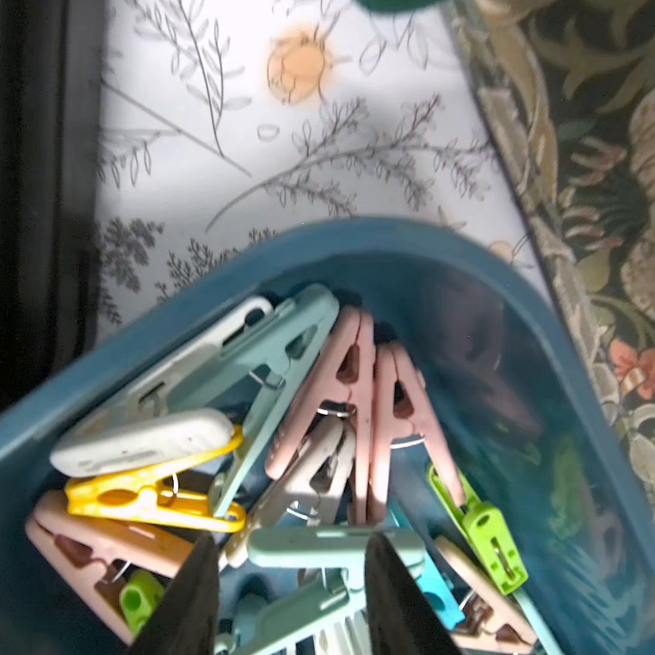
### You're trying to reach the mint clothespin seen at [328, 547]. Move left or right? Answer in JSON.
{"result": "right"}

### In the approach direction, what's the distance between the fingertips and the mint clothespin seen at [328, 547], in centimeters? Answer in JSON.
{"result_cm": 1.7}

